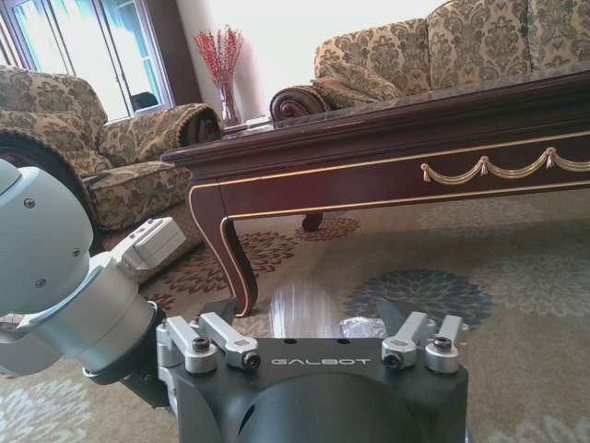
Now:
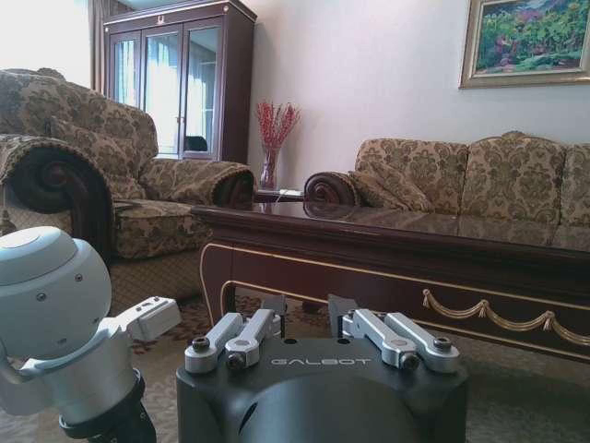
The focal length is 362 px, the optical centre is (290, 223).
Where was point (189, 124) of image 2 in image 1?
[130, 80]
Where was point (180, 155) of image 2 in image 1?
[132, 115]
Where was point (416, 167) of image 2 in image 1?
[377, 58]
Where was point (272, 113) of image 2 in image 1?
[213, 43]
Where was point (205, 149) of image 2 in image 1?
[155, 102]
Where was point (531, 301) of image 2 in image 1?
[530, 143]
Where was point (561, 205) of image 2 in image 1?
[531, 54]
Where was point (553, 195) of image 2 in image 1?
[521, 46]
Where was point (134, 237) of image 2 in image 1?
[115, 206]
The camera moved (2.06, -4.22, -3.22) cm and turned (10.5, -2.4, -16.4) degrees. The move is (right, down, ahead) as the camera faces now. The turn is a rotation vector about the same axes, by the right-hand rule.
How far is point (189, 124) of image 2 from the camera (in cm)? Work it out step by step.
In image 1: (130, 80)
Lens distortion: small
Without the rotation = (130, 80) rotated by (-10.5, 2.4, 16.4) degrees = (191, 119)
Parallax in y = 119 - 124 = -5 px, too small to triangulate
Estimated depth: about 323.0 cm
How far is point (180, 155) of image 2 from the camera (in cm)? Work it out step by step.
In image 1: (132, 115)
Lens distortion: small
Without the rotation = (132, 115) rotated by (-10.5, 2.4, 16.4) degrees = (182, 149)
Parallax in y = 149 - 155 = -6 px, too small to triangulate
Estimated depth: about 325.4 cm
